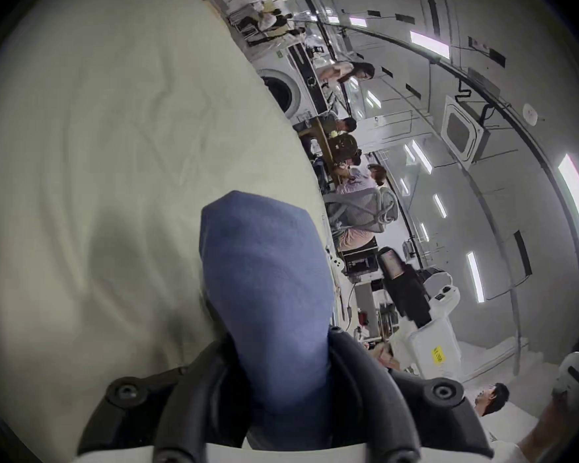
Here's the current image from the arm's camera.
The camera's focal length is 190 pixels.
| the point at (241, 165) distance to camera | 27 cm |
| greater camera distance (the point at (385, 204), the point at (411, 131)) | the point at (411, 131) |
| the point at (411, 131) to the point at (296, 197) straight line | 756 cm |
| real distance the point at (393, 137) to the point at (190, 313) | 772 cm |
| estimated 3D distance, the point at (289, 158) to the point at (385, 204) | 110 cm |
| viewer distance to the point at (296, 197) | 54 cm |
